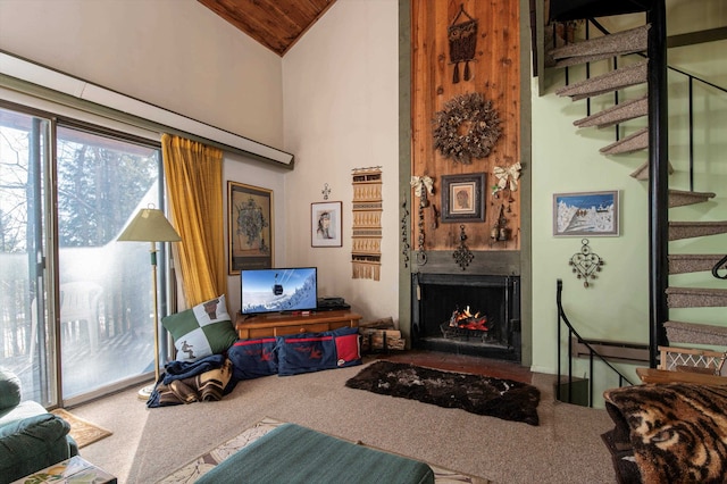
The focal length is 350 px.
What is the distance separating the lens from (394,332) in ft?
13.0

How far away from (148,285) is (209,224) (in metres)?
0.81

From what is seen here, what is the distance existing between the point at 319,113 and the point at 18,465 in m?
4.25

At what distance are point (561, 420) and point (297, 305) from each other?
8.52ft

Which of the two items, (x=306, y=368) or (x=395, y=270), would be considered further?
(x=395, y=270)

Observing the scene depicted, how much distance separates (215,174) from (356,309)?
227 centimetres

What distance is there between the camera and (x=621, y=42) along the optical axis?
262 centimetres

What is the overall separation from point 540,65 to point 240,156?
321 cm

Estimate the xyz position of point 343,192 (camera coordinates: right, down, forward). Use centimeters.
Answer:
(-25, -63, 453)

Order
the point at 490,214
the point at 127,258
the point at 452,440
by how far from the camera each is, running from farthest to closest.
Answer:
the point at 490,214 > the point at 127,258 > the point at 452,440

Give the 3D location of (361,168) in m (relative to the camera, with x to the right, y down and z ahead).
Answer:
(-0.02, -0.91, 4.40)

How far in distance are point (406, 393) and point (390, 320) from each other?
51.2 inches

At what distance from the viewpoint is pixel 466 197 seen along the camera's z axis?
3842 mm

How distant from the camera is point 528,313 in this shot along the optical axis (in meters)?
3.55

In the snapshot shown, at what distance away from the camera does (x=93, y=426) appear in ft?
7.92

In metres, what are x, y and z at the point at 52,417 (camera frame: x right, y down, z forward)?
(-1.40, 0.79, 1.60)

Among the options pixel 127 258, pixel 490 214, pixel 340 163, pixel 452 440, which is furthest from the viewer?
pixel 340 163

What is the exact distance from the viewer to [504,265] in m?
3.65

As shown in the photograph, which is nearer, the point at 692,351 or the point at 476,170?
the point at 692,351

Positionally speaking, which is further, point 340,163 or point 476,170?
point 340,163

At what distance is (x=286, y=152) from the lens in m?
4.77

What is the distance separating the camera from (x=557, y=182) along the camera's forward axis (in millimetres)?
3410

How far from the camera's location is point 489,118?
370 centimetres
